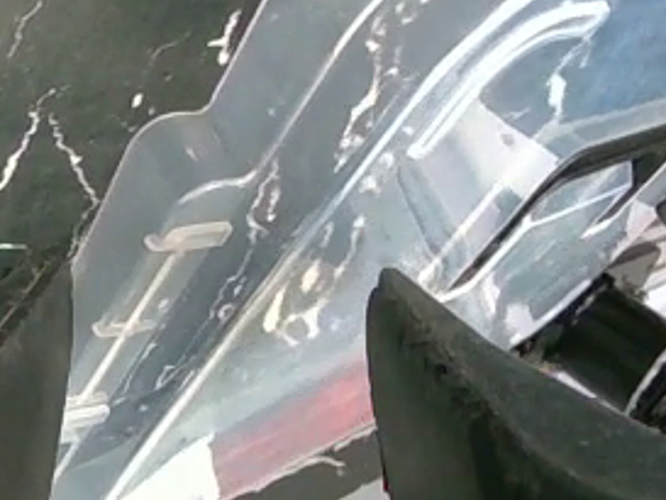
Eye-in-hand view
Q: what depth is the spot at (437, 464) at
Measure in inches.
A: 3.9 inches
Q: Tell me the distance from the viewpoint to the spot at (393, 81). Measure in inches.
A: 5.4 inches
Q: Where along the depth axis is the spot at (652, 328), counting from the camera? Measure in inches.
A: 22.7 inches
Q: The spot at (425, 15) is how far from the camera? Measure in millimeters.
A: 134 millimeters
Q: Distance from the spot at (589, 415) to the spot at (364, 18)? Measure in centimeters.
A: 6.6 centimeters
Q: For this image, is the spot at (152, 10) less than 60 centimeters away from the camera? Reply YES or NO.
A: YES
